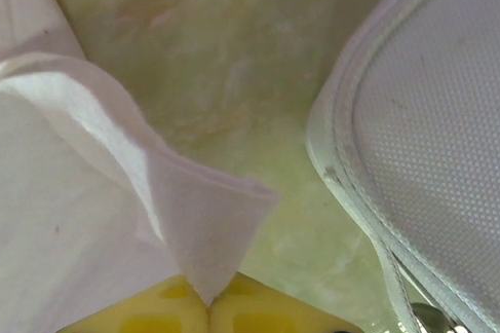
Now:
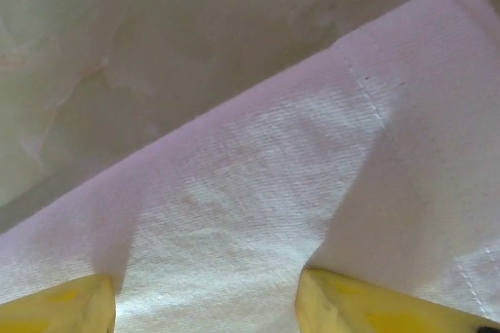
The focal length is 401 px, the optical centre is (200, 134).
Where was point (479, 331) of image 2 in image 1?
on the gripper
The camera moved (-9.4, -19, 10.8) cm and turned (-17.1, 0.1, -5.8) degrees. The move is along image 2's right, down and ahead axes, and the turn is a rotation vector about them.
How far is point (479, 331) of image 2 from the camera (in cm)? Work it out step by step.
Match in image 1: it moves with the camera, so can't triangulate
Depth ≈ 6.2 cm
